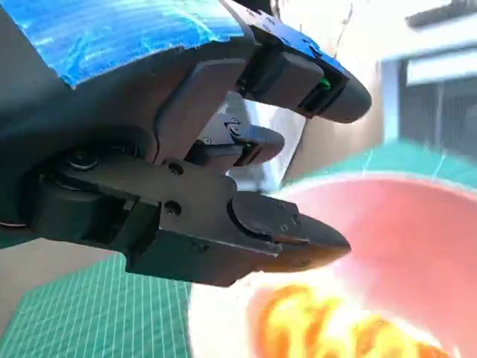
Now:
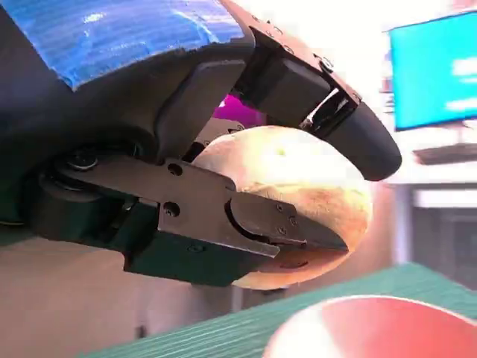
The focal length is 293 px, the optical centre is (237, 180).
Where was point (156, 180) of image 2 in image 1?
on the gripper
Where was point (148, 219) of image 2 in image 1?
on the gripper
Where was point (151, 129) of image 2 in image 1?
on the gripper
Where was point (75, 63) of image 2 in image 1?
moved
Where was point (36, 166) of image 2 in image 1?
on the gripper
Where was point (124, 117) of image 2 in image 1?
on the gripper
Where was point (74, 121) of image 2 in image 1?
on the gripper
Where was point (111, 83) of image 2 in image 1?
on the gripper
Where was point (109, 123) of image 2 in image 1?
on the gripper
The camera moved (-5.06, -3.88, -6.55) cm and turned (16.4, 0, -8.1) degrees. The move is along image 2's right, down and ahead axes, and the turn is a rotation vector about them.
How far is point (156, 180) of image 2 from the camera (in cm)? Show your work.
Same point in image 1: it moves with the camera, so can't triangulate
Depth by eye: about 6.9 cm
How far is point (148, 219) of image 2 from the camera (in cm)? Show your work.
Same point in image 1: it moves with the camera, so can't triangulate
Depth by eye: about 6.8 cm
